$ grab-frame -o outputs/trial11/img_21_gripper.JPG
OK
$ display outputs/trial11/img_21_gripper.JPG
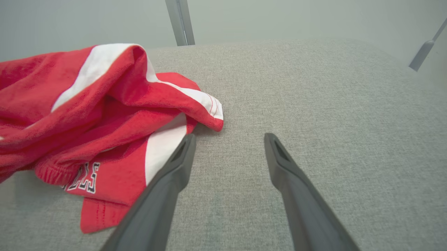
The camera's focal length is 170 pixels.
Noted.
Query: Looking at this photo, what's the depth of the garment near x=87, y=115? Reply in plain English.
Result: Depth: 5.3 in.
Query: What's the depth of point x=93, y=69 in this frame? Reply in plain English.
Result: Depth: 5.4 in.
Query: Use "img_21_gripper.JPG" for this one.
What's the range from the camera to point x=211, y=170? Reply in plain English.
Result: It's about 6.2 in away.
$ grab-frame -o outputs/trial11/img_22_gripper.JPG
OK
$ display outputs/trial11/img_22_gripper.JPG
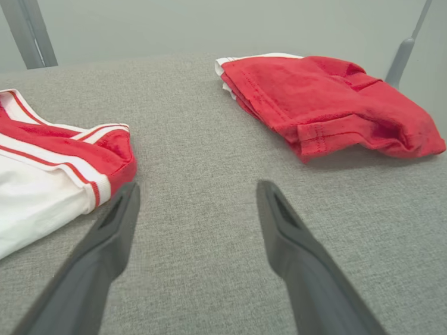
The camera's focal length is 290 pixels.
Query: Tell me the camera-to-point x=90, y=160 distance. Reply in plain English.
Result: I'd say 7.7 in.
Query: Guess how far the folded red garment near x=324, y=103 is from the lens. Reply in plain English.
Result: Approximately 9.6 in.
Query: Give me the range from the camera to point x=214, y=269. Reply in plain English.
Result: Close to 6.9 in.
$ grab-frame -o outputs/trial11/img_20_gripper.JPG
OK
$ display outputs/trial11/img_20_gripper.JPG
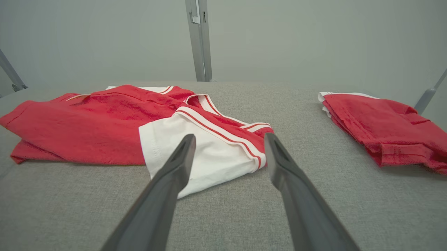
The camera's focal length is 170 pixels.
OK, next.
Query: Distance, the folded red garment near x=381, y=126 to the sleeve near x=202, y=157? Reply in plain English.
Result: 9.6 in
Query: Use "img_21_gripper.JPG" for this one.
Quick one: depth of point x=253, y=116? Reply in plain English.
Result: I'd say 7.8 in.
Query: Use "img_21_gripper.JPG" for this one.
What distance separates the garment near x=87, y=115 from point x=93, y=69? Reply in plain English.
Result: Roughly 1.5 in.
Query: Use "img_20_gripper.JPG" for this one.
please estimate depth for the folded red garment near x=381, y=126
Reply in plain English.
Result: The folded red garment near x=381, y=126 sits about 8.9 in away.
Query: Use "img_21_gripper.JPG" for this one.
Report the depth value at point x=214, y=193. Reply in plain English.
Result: That's 5.7 in.
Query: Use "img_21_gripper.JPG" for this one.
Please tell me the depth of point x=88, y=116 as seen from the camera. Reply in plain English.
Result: It's about 5.4 in away.
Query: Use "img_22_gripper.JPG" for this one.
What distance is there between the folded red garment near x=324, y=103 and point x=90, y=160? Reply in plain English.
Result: It comes to 7.3 in.
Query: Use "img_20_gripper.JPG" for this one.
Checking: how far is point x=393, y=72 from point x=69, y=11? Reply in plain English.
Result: The distance is about 49.3 in.
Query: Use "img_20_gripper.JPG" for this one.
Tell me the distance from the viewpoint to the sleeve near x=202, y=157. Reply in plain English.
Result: It's 8.3 in away.
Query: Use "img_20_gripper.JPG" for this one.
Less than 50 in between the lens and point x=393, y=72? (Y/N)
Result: Y
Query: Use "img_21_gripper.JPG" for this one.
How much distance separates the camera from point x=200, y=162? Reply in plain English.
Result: It's about 6.4 in away.
